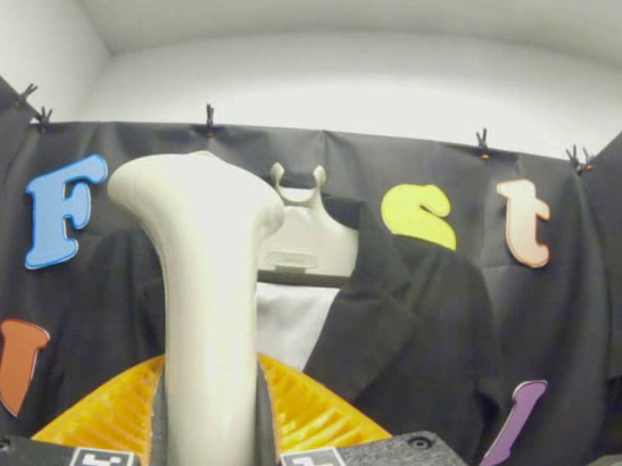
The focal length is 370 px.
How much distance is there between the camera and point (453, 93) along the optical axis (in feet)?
5.270

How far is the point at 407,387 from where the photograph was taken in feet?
0.890

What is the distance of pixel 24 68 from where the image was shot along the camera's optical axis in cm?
121.2

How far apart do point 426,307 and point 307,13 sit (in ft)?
6.951

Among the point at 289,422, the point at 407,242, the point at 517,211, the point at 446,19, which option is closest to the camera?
the point at 289,422

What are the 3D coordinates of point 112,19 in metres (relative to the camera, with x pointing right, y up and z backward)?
(-1.171, 1.568, -1.686)

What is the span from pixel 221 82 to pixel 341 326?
183.6 cm

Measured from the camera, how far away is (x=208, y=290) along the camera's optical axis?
0.126 metres

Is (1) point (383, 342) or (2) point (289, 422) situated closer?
(2) point (289, 422)

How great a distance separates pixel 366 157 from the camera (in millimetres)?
958

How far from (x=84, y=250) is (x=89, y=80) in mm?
1790

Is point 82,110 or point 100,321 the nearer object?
point 100,321

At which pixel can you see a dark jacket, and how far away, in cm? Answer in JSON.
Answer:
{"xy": [412, 327], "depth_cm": 29.5}

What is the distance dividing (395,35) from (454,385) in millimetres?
2204

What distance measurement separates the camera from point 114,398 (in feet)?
0.299

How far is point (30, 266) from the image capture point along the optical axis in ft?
2.212

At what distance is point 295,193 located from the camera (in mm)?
372

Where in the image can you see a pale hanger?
(307, 231)

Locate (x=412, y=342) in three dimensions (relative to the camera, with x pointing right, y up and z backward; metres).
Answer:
(0.091, -0.106, -0.292)
